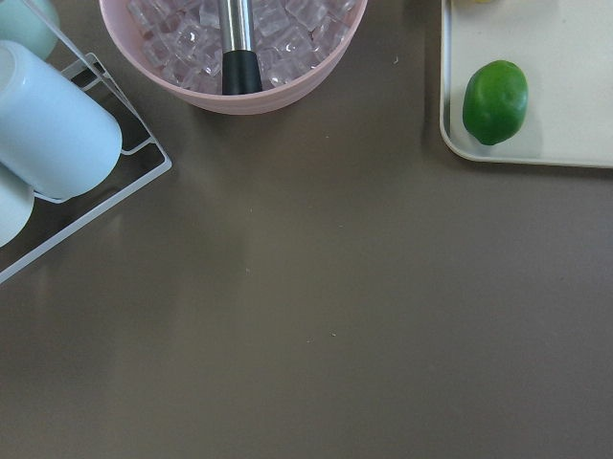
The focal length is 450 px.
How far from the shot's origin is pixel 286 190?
392mm

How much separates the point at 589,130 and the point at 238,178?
31.3 centimetres

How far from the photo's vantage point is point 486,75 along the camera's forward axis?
356 mm

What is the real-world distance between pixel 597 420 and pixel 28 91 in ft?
1.52

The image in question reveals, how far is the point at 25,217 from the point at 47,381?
0.488ft

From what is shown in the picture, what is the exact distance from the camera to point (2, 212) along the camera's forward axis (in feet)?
0.95

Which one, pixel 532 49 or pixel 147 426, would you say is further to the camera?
pixel 532 49

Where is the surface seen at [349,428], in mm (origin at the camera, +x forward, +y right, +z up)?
(358, 34, -158)

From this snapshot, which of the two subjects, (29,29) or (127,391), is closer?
(29,29)

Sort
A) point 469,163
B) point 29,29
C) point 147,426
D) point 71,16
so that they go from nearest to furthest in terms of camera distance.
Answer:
1. point 29,29
2. point 147,426
3. point 469,163
4. point 71,16

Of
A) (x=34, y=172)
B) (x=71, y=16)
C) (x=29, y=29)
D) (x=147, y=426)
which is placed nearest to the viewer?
(x=34, y=172)

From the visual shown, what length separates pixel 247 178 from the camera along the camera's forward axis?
39.5 centimetres

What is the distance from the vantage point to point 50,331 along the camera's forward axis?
0.38 metres

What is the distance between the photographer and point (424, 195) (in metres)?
0.39

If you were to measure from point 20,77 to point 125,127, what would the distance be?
6.18 inches

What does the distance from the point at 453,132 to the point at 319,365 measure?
233mm

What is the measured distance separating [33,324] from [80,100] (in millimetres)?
209

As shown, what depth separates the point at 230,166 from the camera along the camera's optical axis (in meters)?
0.40

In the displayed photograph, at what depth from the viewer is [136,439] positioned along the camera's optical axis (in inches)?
14.19

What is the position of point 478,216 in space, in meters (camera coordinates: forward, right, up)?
(0.384, 0.148, 0.013)

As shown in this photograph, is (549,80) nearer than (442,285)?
No

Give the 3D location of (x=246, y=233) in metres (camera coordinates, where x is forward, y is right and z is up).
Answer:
(0.386, -0.052, -0.001)

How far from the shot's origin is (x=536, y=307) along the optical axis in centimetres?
37.0
